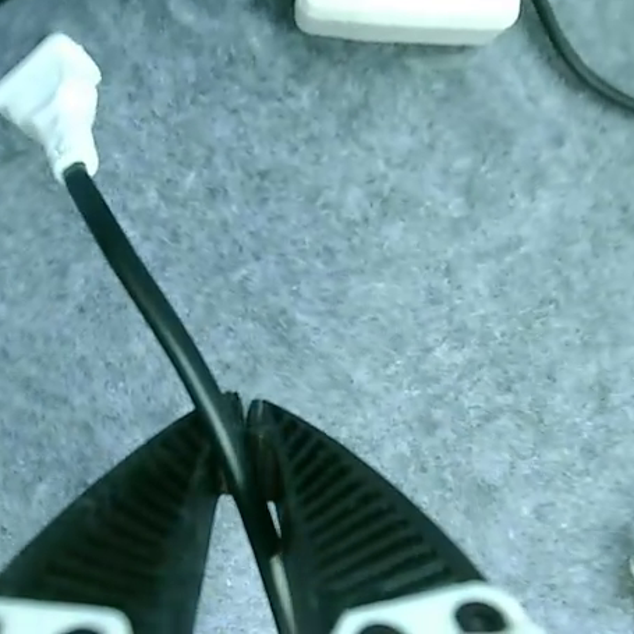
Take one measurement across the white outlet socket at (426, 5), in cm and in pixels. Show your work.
Actual size: about 5.0 cm
Edge pixels: (294, 5), (520, 5)
Apparent size = 520 - 294 = 226 px
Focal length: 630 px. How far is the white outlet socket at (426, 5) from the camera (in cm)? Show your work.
Distance from the camera = focal length * actual size / apparent size = 630 * 5.0 / 226 = 13.9 cm
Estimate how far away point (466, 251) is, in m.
0.176
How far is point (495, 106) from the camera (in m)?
0.165
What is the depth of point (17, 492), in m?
0.197
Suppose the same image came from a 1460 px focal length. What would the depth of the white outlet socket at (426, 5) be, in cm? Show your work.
Distance from the camera = focal length * actual size / apparent size = 1460 * 5.0 / 226 = 32.3 cm
